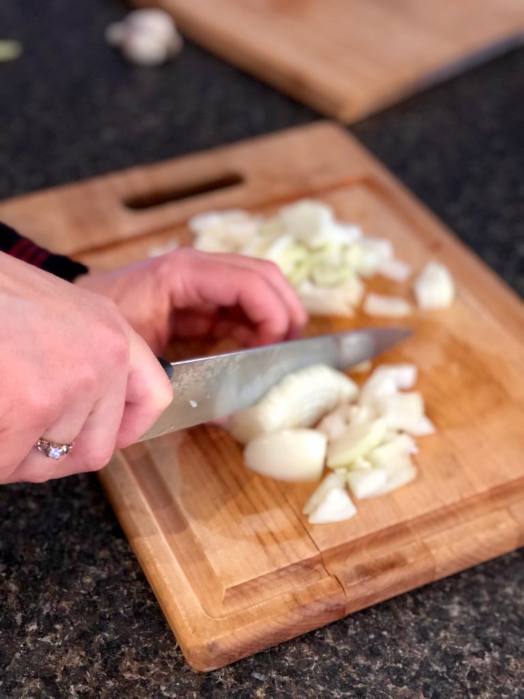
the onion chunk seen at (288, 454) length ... 1.9 inches
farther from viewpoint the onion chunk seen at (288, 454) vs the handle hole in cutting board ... the handle hole in cutting board
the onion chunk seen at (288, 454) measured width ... 1.2 inches
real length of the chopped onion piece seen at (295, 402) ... 3.2 inches
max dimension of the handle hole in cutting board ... 3.8 inches
